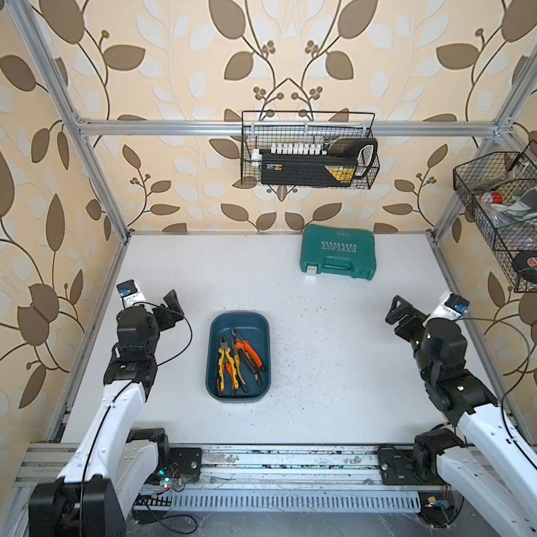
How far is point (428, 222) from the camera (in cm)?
124.3
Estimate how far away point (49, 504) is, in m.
0.39
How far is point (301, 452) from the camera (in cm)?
78.2
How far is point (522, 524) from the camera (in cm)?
48.8
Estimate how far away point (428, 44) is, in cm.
79.1
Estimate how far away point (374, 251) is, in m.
1.14
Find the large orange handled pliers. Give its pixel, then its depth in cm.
(247, 351), 91.5 cm
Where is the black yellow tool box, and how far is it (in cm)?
(337, 168), 85.3 cm
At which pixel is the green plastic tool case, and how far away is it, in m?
(324, 249), 1.122 m
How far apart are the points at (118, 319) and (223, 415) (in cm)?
39.0
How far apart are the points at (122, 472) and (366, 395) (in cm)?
59.9
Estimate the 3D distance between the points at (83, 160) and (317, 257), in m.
0.80
